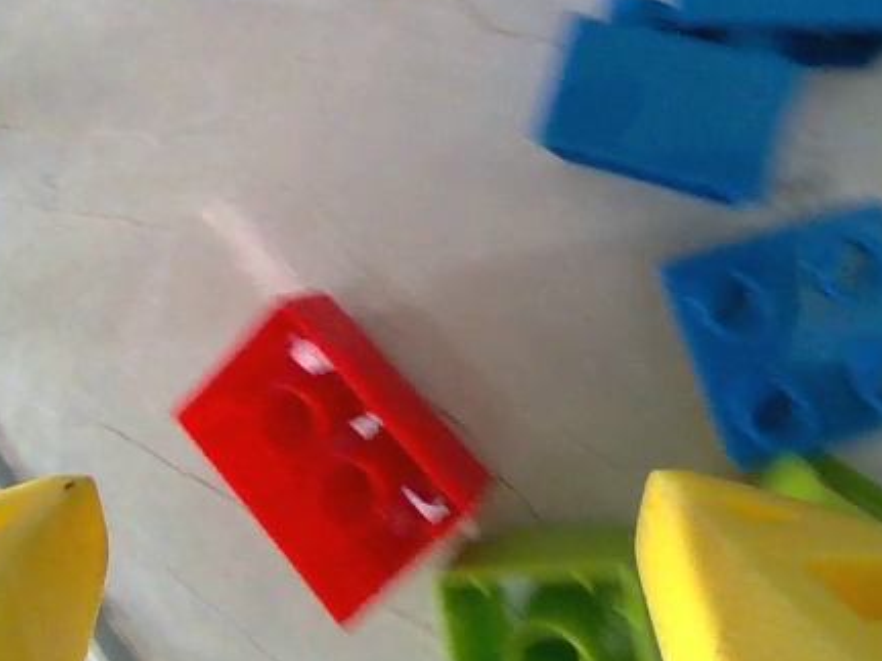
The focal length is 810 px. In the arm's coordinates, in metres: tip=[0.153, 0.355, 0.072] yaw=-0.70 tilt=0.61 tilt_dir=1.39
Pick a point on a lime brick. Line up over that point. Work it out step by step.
Lime brick: pixel (541, 631)
Going straight down, the gripper lands at: (456, 437)
Offset right in the picture ≈ 0.014 m
Offset up in the picture ≈ -0.029 m
Picture right, in the arm's axes = (cos(yaw), sin(yaw)) = (cos(-0.70), sin(-0.70)) = (0.765, -0.644)
Picture up, in the arm's axes = (-sin(yaw), cos(yaw)) = (0.644, 0.765)
Move = offset right * picture right + offset up * picture up = 0.014 * (0.765, -0.644) + (-0.029) * (0.644, 0.765) = (-0.008, -0.031) m
New position = tip + move = (0.153, 0.355) + (-0.008, -0.031) = (0.145, 0.324) m
Distance to move = sqrt((-0.008)^2 + (-0.031)^2) = 0.032 m
Lined up already (within 0.02 m)? 0.032 >= 0.02, so no
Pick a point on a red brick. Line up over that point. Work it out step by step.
Red brick: pixel (336, 447)
Going straight down, the gripper lands at: (456, 437)
Offset right in the picture ≈ -0.020 m
Offset up in the picture ≈ -0.003 m
Picture right, in the arm's axes = (cos(yaw), sin(yaw)) = (cos(-0.70), sin(-0.70)) = (0.765, -0.644)
Picture up, in the arm's axes = (-sin(yaw), cos(yaw)) = (0.644, 0.765)
Move = offset right * picture right + offset up * picture up = -0.020 * (0.765, -0.644) + (-0.003) * (0.644, 0.765) = (-0.017, 0.011) m
New position = tip + move = (0.153, 0.355) + (-0.017, 0.011) = (0.136, 0.366) m
Distance to move = sqrt((-0.017)^2 + 0.011^2) = 0.02025 m
Lined up already (within 0.02 m)? 0.02025 >= 0.02, so no
